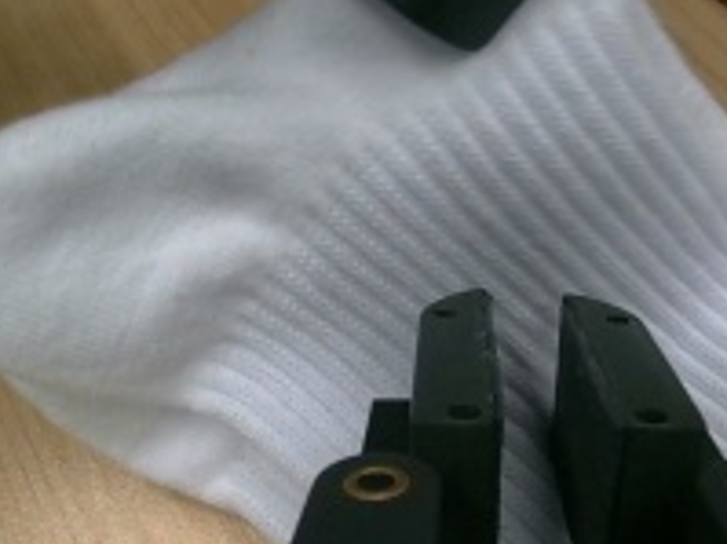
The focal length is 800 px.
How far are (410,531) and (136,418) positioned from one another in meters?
0.06

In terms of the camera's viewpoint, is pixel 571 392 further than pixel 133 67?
No

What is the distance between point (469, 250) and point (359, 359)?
22 mm

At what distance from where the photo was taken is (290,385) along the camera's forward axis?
4.16 inches

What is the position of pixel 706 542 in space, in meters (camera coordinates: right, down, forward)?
(0.029, 0.023, 0.062)

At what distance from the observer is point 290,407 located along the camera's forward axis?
104mm

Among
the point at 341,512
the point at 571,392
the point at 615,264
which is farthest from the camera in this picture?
the point at 615,264

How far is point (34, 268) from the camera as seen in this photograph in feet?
0.38

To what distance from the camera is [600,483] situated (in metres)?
0.07

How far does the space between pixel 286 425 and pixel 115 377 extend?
0.02 m

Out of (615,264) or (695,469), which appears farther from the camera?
(615,264)

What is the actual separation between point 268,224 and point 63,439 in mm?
49

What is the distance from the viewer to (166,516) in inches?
4.67

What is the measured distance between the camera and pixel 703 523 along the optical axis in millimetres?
63

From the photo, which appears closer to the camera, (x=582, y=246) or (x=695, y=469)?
(x=695, y=469)

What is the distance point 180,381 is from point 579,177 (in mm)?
61

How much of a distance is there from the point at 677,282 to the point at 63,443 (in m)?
0.10

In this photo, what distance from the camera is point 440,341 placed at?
88 mm

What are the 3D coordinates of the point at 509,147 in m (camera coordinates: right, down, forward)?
(0.021, -0.017, 0.111)

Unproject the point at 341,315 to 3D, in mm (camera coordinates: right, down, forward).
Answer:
(-3, 6, 110)

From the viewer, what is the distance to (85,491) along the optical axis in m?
0.12

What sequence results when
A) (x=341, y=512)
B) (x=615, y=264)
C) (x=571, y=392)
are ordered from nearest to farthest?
(x=341, y=512) → (x=571, y=392) → (x=615, y=264)

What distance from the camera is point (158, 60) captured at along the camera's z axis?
0.572 ft
